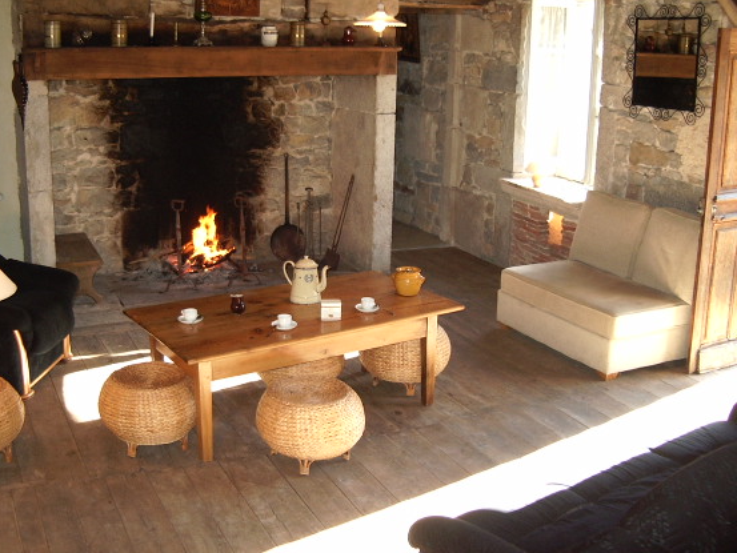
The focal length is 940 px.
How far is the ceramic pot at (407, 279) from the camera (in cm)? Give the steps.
Edges: (392, 280), (425, 280)
Real size ≈ 18.1 cm
Apparent size = 425 - 392 = 33 px
Depth = focal length × real size / apparent size = 940 × 18.1 / 33 = 515.6 cm
